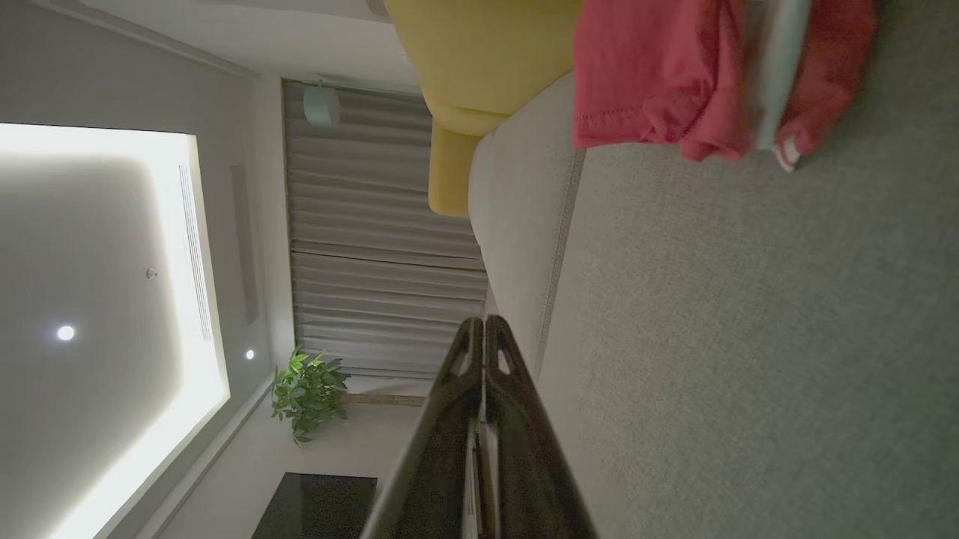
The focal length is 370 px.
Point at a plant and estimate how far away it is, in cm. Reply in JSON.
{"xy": [308, 386], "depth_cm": 318.2}
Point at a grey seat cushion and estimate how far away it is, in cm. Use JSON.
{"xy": [527, 162], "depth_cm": 68.0}
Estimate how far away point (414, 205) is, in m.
3.604
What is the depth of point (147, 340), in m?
2.416
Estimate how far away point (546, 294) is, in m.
0.585
